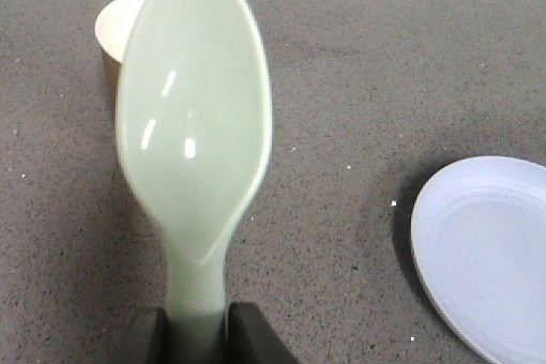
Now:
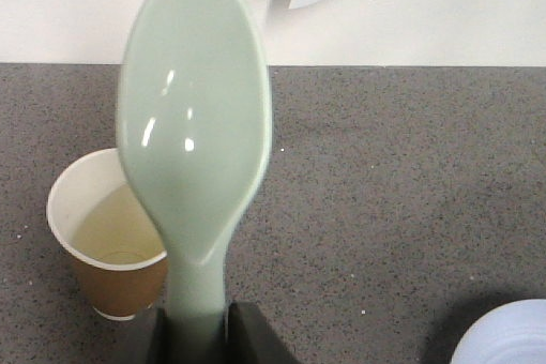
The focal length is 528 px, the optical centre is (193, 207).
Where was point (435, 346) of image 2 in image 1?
[408, 194]
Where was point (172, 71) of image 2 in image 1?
moved
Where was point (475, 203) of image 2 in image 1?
[453, 95]
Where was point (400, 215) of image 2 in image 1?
[387, 100]
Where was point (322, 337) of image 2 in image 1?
[313, 183]
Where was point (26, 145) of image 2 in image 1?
[67, 29]
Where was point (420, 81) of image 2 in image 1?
[412, 0]
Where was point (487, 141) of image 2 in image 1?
[468, 49]
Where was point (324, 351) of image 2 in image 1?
[314, 192]
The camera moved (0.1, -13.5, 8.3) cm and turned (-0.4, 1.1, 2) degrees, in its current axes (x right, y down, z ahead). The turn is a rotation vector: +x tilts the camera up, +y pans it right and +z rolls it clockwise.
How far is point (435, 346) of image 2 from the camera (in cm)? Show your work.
In image 1: (408, 194)
Lens distortion: small
With the camera's turn undone = (408, 194) rotated by (0.4, -1.1, -2) degrees = (396, 183)
Shift in y = 183 - 346 = -163 px
Pixels from centre = 183 - 207 = -24 px
Depth = (focal length · move down - pixels from centre · move ahead) / shift = (528 · (-13.5) - (-24) · 8.3) / (-163) = (-7128 - (-199.2)) / (-163) = -6928.8 / (-163) = 42.5 cm
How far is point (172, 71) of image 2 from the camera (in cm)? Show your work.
In image 1: it moved, so can't triangulate
Depth by eye ≈ 13.0 cm
